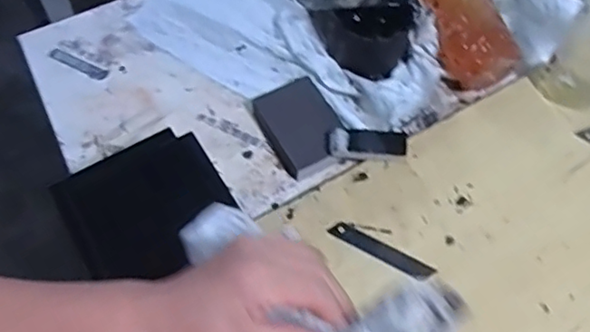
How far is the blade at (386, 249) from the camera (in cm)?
54.8
